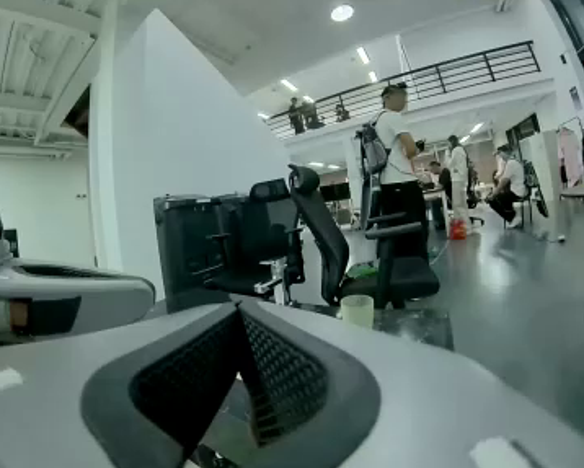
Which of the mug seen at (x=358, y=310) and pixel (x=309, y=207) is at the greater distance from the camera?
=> Pixel (x=309, y=207), I'd say.
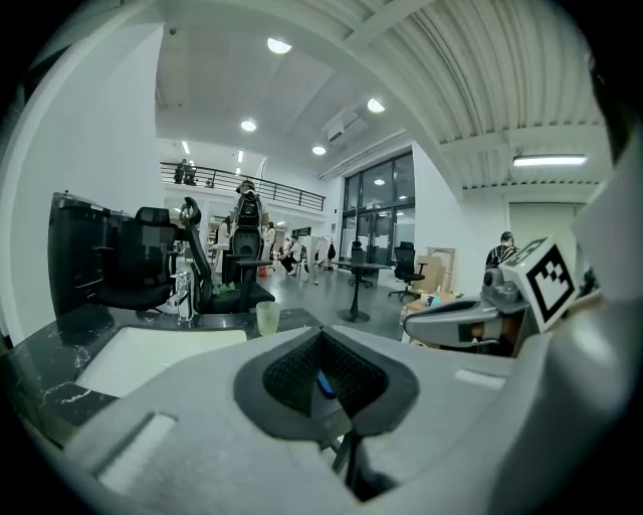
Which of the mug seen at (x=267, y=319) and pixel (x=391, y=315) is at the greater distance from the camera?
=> Pixel (x=391, y=315), I'd say.
